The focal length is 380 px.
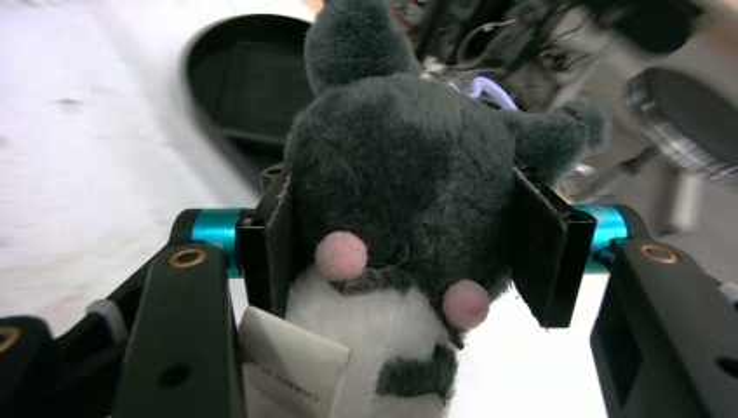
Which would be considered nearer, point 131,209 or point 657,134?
point 131,209

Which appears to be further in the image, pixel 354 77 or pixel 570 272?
pixel 354 77

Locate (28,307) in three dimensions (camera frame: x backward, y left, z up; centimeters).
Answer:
(-20.2, 18.3, -5.3)

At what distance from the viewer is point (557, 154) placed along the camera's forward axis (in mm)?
105

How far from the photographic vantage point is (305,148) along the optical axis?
0.326 feet

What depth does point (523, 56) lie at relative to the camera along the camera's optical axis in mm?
1512

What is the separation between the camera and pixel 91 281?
21.6 cm

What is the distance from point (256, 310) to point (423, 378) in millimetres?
44

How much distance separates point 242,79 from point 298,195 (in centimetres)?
24.6

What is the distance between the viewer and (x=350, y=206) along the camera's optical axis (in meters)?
0.096

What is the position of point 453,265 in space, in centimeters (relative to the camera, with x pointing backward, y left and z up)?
(-9.5, -2.2, -1.4)

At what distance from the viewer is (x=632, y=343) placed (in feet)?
0.226

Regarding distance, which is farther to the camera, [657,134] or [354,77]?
[657,134]

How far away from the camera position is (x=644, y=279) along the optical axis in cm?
6.6

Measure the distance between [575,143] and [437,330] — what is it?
0.209 ft

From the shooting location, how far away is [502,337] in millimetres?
268

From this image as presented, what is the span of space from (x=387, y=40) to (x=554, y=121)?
2.10 inches

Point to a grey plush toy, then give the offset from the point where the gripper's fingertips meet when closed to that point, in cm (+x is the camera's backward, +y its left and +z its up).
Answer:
(401, 164), offset (1.9, 0.1, 1.9)
